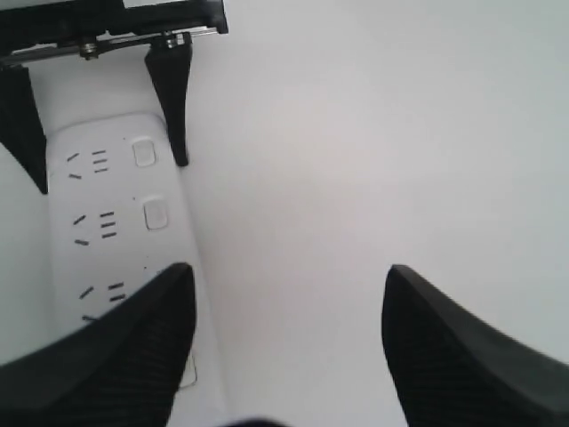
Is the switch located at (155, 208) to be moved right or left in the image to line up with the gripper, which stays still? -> right
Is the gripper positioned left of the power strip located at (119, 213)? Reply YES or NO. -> NO
